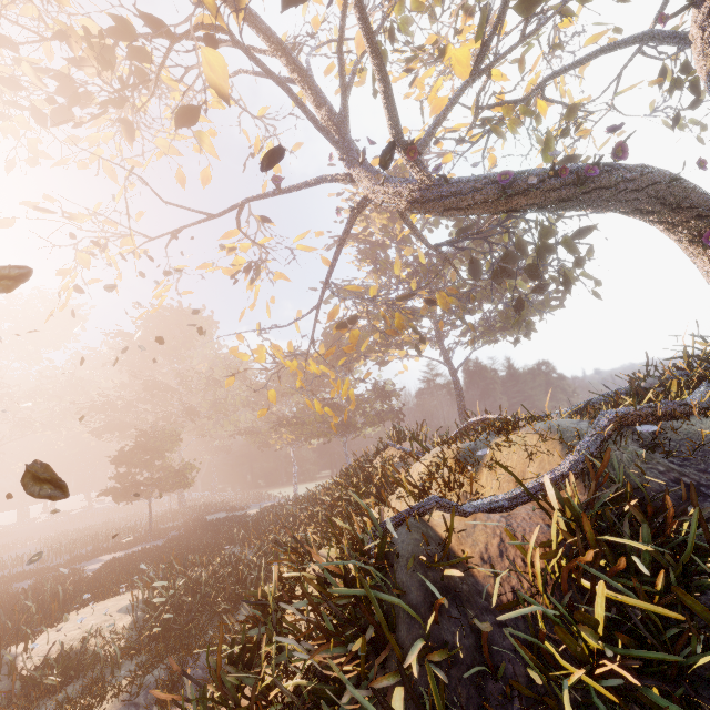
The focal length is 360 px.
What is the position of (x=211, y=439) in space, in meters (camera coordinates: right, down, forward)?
(-26.58, 15.70, 65.69)

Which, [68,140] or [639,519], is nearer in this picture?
[639,519]

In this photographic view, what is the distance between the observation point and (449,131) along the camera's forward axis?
56.2 feet

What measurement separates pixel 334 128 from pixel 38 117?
445 inches

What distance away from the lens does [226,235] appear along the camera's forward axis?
48.0ft

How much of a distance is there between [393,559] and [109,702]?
10.5m

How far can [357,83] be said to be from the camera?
1911 cm

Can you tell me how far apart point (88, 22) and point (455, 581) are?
61.1 feet

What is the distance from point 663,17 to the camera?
9.90 metres

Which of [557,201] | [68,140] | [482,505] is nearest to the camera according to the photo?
[482,505]

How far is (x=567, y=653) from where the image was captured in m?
3.29

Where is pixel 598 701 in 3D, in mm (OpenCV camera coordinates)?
(1857, 2644, 2707)

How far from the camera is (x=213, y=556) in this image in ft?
59.9

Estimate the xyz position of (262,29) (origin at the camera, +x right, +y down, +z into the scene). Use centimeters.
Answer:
(-304, -1068, 1165)

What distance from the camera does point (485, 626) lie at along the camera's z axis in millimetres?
2895

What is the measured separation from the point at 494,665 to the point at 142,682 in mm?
10691

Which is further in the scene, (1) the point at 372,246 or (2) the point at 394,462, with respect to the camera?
(1) the point at 372,246

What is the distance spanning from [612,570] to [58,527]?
79115 millimetres

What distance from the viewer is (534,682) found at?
10.7ft

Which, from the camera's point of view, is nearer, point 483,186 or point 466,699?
point 466,699

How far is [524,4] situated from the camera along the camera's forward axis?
9.57m

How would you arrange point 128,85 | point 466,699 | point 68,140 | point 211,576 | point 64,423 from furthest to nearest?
1. point 64,423
2. point 68,140
3. point 211,576
4. point 128,85
5. point 466,699

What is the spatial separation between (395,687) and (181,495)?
4913cm
